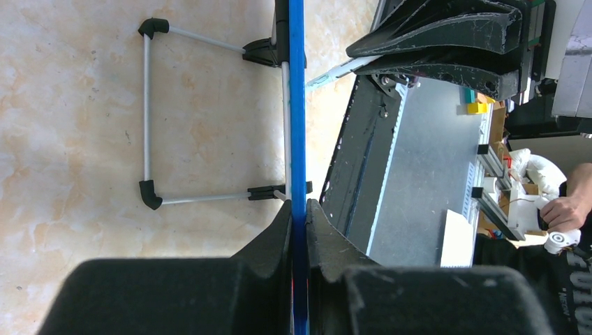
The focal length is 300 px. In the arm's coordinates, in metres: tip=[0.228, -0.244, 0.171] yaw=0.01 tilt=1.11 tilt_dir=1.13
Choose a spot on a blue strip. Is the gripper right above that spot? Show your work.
Blue strip: pixel (301, 170)
Going straight down, the gripper lands at: (183, 198)
Error right in the picture ≈ -0.022 m (as if seen from straight overhead; perspective puts the point's pixel right of the landing spot)
Error up in the picture ≈ 0.015 m
Picture right, in the arm's axes = (cos(yaw), sin(yaw)) = (cos(0.01), sin(0.01)) = (1.000, 0.010)
Picture up, in the arm's axes = (-sin(yaw), cos(yaw)) = (-0.010, 1.000)
Move = error right * picture right + error up * picture up = -0.022 * (1.000, 0.010) + 0.015 * (-0.010, 1.000) = (-0.022, 0.015) m
New position = tip + move = (0.228, -0.244) + (-0.022, 0.015) = (0.206, -0.229) m
Length of the move = sqrt((-0.022)^2 + 0.015^2) = 0.027 m
Lined up (within 0.02 m)? 0.027 >= 0.02, so no
